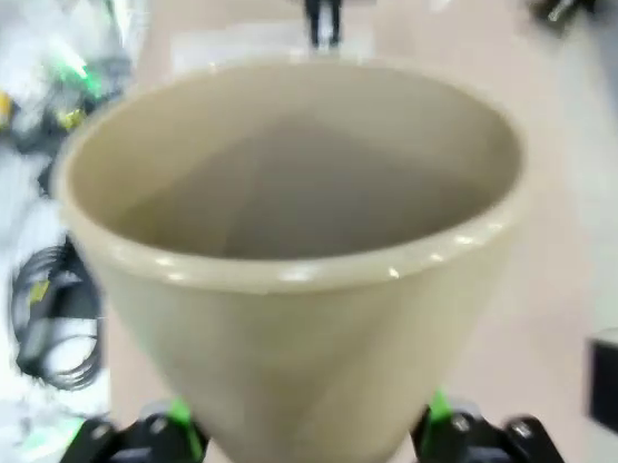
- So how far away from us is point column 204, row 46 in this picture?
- about 0.494m
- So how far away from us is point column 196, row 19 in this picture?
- about 0.504m
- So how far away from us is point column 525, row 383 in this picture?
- about 0.406m
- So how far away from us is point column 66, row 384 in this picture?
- about 0.547m
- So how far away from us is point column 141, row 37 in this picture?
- about 0.501m
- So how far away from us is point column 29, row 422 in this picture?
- about 0.515m
